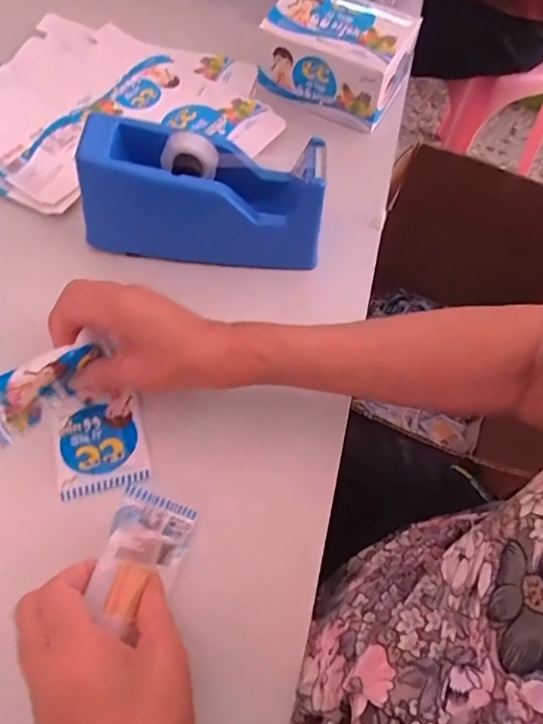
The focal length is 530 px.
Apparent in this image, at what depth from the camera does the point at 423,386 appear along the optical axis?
0.347m

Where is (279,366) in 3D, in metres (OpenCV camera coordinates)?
(0.005, 0.003, 0.351)

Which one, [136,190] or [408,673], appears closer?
[408,673]

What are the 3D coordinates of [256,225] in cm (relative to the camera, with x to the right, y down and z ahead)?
(-1.2, -11.4, 44.4)

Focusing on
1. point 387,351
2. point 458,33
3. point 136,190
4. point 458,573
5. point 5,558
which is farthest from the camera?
point 458,33

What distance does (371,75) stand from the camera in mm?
523

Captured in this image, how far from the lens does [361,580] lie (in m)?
0.361

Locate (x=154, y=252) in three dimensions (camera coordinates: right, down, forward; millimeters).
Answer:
(-102, -96, 463)

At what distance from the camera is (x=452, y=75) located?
104.4cm

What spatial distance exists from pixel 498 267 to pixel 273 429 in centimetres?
82.8

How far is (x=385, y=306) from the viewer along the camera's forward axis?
118.5 cm

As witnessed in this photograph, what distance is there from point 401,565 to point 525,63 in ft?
3.376

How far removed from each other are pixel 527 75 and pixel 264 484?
104.3 cm

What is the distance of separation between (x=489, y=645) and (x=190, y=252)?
0.360m

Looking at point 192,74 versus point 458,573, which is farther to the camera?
point 192,74

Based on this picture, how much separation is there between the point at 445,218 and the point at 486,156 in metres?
0.718

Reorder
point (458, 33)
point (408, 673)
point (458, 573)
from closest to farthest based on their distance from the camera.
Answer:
point (408, 673), point (458, 573), point (458, 33)

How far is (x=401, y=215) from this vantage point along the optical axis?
103.8cm

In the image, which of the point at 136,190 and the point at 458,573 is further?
the point at 136,190

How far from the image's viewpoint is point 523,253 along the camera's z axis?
1012 mm

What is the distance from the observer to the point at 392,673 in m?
0.252

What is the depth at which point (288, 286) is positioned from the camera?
533 millimetres
